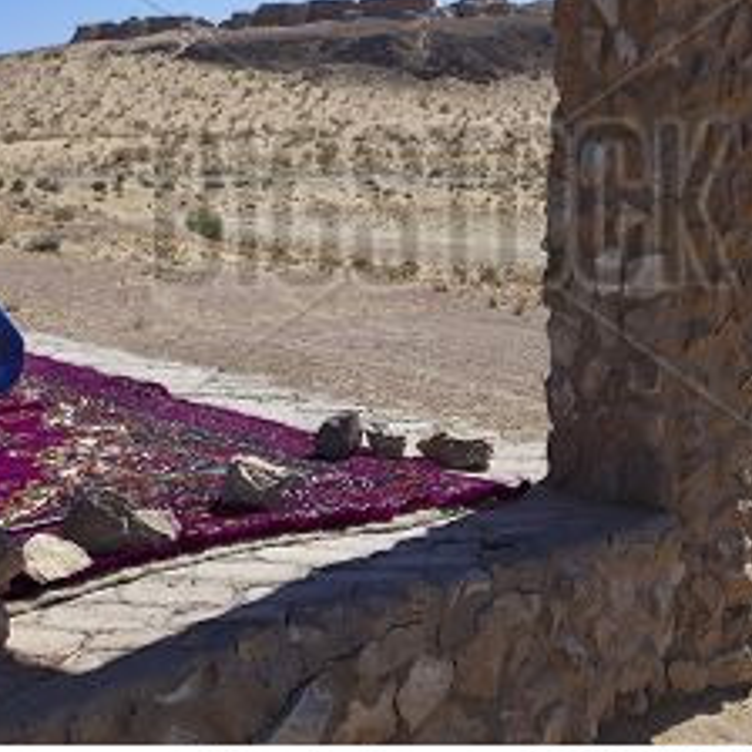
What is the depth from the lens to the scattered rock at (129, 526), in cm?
396.7
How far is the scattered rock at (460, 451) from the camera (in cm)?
524.6
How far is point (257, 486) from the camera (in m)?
4.508
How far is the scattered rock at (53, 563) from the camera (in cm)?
370.5
